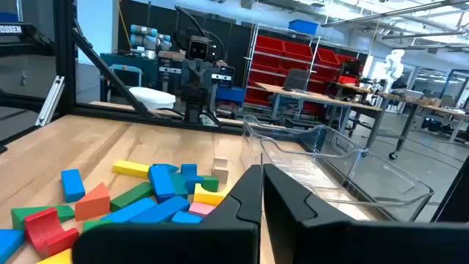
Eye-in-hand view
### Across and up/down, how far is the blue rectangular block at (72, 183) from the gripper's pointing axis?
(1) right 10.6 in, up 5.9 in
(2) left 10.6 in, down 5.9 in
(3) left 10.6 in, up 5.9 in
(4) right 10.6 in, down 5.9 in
2

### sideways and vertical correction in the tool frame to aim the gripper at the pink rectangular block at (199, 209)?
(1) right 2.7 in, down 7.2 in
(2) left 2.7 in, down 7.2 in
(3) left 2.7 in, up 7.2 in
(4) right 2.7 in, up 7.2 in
2

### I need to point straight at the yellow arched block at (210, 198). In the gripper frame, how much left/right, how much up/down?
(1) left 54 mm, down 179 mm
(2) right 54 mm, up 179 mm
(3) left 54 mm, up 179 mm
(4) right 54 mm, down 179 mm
1

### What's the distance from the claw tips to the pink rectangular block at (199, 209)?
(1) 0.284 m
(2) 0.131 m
1

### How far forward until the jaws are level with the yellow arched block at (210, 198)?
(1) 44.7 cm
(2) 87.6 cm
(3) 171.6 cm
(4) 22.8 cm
4

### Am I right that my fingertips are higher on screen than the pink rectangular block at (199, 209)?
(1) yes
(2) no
1

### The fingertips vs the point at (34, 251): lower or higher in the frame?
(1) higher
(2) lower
1

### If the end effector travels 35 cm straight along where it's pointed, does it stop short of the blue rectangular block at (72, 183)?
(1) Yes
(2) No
2

